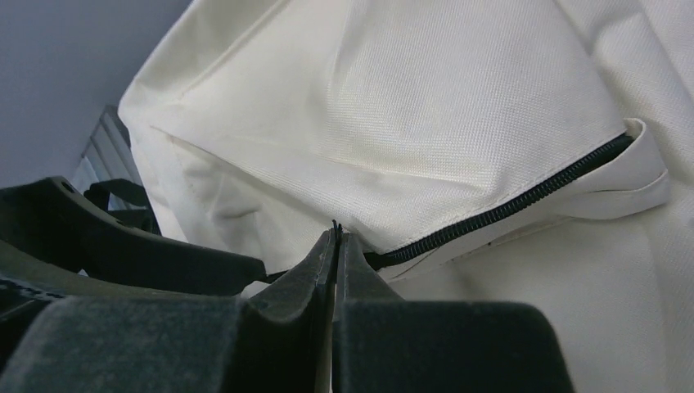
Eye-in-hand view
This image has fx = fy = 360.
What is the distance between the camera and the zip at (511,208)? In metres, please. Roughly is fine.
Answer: Approx. 0.13 meters.
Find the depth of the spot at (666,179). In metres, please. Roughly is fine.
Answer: Approx. 0.15 meters.
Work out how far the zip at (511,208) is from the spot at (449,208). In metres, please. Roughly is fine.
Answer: Approx. 0.02 meters.
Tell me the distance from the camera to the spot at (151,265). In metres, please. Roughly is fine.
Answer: Approx. 0.19 meters.
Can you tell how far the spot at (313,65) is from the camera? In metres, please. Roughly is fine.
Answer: Approx. 0.20 meters.
